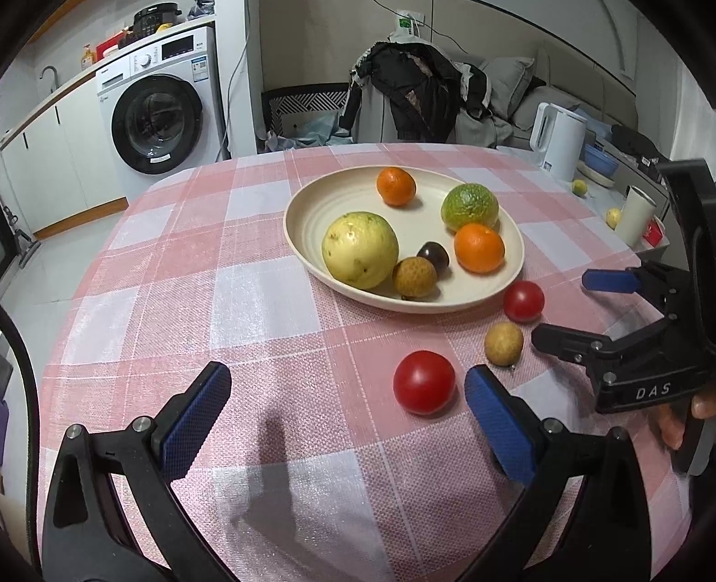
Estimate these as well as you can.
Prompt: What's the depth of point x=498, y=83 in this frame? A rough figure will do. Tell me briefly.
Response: Estimated at 120 cm.

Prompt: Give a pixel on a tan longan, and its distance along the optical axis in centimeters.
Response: x=504, y=343, 17 cm

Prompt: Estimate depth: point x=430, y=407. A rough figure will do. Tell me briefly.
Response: Maybe 14 cm.

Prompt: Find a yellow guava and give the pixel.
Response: x=360, y=250

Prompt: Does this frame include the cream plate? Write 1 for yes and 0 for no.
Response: 1

